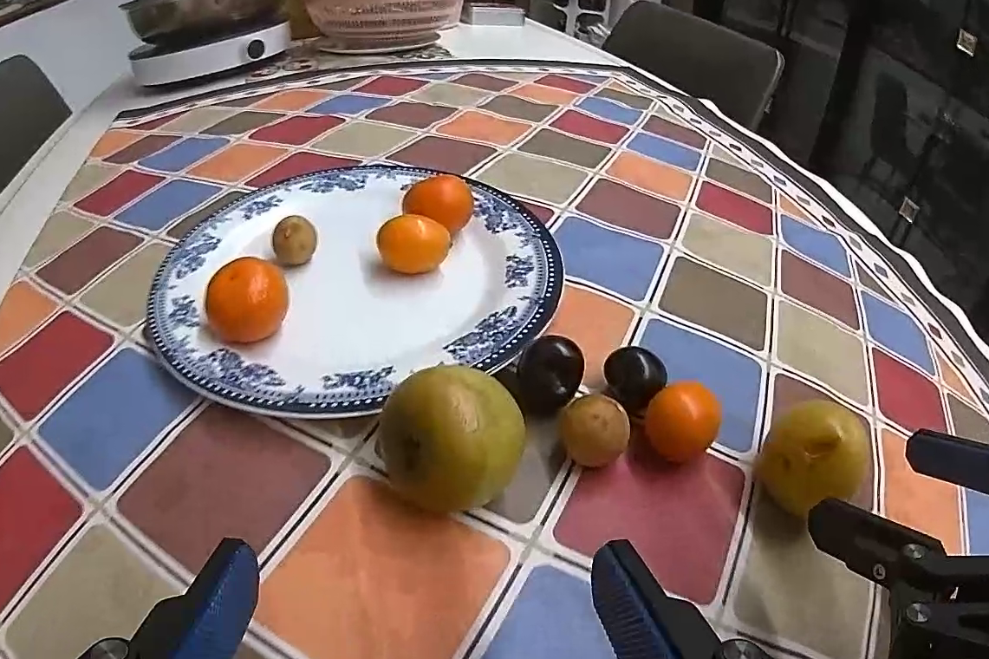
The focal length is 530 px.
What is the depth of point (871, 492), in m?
0.187
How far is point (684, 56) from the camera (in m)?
0.621
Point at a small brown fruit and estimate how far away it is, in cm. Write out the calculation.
Location: (596, 426)
Edge pixels: (588, 395), (602, 465)
Size in pixels = sqrt((602 - 588)^2 + (465 - 395)^2) = 71 px
Actual size ≈ 2.6 cm
Depth = focal length * actual size / size in pixels = 530 * 2.6 / 71 = 19.4 cm
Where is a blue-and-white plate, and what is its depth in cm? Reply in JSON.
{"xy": [361, 324], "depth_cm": 24.9}
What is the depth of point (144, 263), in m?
0.296
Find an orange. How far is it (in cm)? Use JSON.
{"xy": [245, 296], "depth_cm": 22.2}
